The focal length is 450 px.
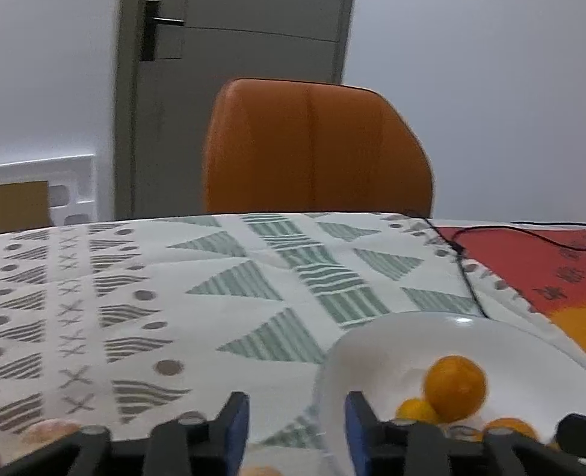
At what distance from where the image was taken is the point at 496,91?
103.6 cm

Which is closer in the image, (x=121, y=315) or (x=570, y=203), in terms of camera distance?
(x=121, y=315)

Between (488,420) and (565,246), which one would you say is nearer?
(488,420)

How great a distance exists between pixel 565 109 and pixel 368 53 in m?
0.91

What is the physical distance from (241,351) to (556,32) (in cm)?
100.5

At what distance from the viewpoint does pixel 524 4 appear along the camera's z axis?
0.90 meters

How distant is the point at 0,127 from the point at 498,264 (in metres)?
1.61

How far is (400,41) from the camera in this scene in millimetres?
1396

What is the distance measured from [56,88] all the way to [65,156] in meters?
0.26

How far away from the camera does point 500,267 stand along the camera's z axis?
0.51 meters

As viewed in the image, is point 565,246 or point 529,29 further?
point 529,29

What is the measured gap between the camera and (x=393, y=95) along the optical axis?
146.5 centimetres

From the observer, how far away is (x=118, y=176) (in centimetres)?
159.0

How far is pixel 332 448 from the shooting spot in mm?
185

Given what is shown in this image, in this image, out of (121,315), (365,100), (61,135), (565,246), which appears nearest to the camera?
(121,315)

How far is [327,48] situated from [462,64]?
27.69 inches

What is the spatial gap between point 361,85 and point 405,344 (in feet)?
5.03

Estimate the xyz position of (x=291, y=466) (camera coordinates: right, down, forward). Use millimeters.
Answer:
(-1, 119, 213)

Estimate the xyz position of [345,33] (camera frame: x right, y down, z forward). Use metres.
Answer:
(0.210, -0.849, 1.699)

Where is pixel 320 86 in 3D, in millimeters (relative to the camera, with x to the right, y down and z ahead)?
(54, -307, 868)

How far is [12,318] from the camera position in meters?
0.30

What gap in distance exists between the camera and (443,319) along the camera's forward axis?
299 millimetres

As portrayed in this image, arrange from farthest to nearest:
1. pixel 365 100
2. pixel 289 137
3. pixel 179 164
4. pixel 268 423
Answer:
pixel 179 164 → pixel 365 100 → pixel 289 137 → pixel 268 423
